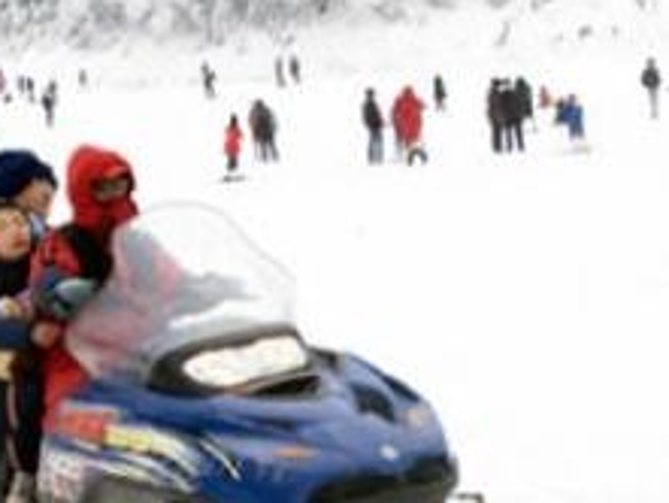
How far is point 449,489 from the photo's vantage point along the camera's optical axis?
482cm

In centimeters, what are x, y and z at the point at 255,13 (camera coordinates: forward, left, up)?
(7330, 419, 1256)

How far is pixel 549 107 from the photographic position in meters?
34.2

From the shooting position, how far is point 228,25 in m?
73.8

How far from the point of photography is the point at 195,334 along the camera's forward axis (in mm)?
4943

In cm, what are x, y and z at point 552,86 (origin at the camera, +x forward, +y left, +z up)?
(3960, -627, 472)

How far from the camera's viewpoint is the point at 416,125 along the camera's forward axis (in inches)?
1039

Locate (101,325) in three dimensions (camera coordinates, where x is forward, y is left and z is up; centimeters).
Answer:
(522, 89, -29)

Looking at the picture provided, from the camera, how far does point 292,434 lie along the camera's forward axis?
4564 mm

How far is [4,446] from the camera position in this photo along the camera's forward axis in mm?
5902

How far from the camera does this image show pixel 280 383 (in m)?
4.92

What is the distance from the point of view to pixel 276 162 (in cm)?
2935

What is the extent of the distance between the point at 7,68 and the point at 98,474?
78141 mm
